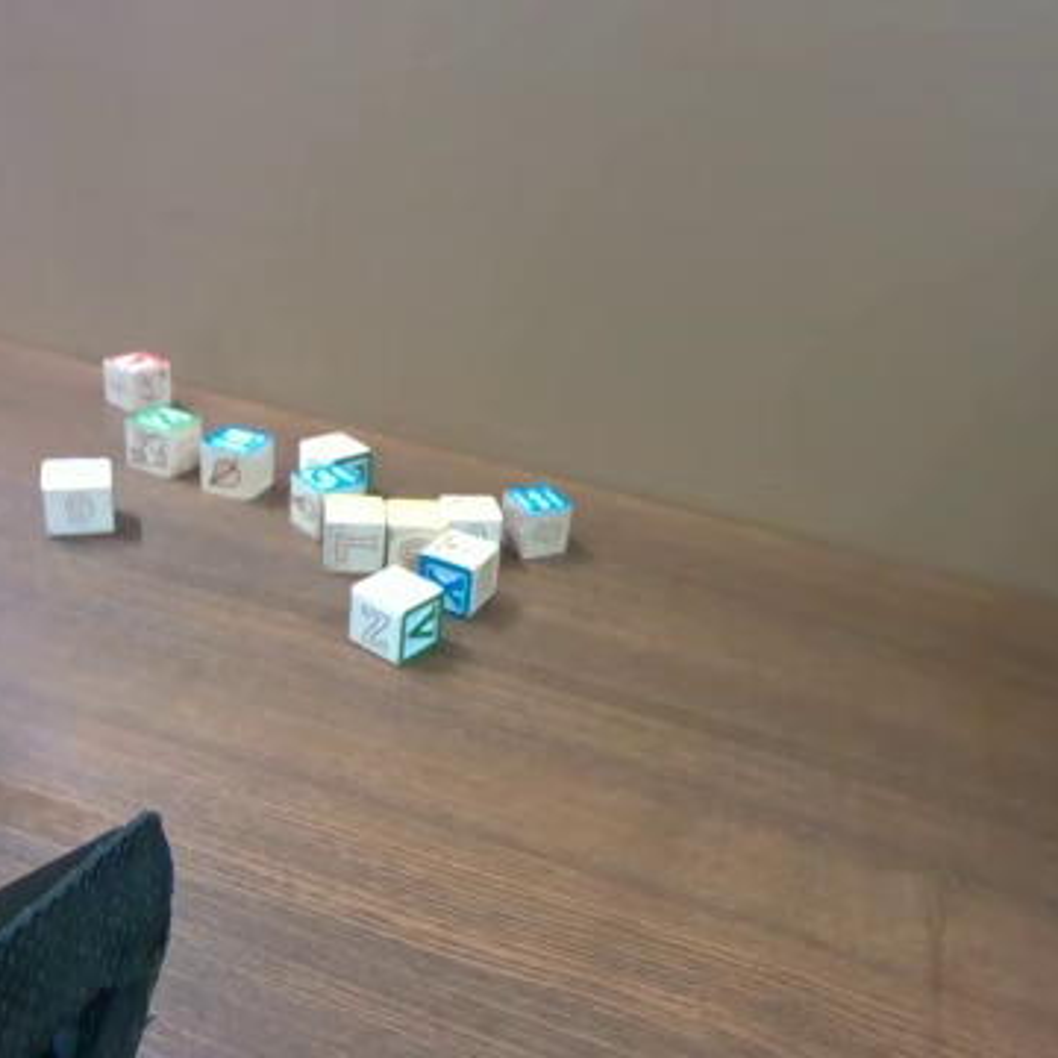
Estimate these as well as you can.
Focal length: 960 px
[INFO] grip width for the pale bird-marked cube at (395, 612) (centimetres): 4.0
